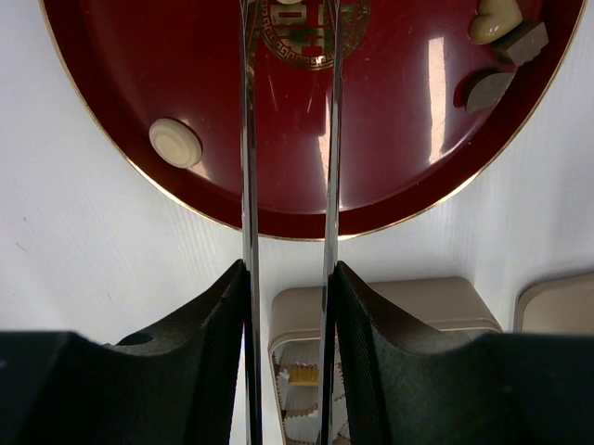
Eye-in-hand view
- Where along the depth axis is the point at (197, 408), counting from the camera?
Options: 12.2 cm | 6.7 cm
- 6.7 cm
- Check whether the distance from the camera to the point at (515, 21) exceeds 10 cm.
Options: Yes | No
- Yes
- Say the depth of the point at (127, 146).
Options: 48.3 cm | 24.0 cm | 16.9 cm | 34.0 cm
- 24.0 cm
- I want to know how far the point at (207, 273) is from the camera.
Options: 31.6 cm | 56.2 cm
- 31.6 cm
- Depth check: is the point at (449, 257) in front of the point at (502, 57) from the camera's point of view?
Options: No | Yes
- No
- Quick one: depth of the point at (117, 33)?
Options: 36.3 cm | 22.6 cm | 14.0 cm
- 22.6 cm
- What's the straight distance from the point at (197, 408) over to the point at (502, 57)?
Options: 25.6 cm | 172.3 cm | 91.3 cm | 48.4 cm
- 25.6 cm
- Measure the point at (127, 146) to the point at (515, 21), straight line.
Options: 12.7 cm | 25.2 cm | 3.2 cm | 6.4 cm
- 25.2 cm
